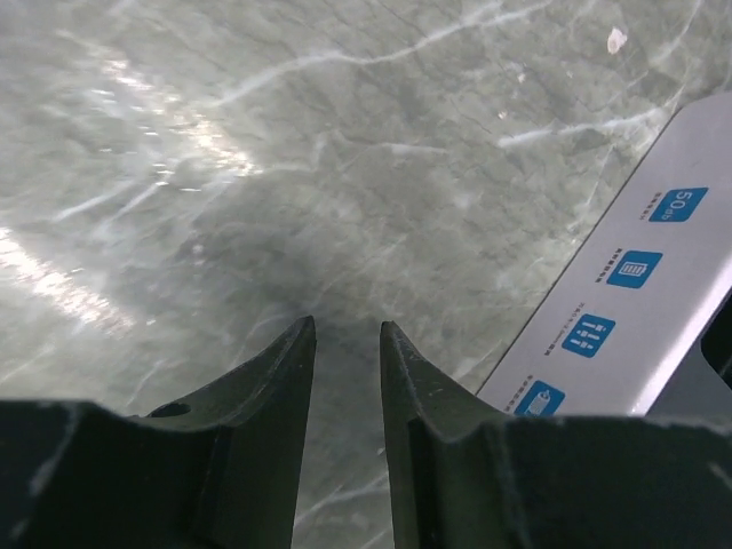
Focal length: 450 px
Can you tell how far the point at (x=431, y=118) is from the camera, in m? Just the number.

0.160

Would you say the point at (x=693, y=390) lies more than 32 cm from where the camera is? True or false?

false

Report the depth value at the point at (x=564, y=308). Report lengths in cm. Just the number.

17.4

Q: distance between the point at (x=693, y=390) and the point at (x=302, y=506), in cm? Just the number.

14.3

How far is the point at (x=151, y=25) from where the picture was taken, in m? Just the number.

0.129

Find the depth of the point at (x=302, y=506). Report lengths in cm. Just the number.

16.6

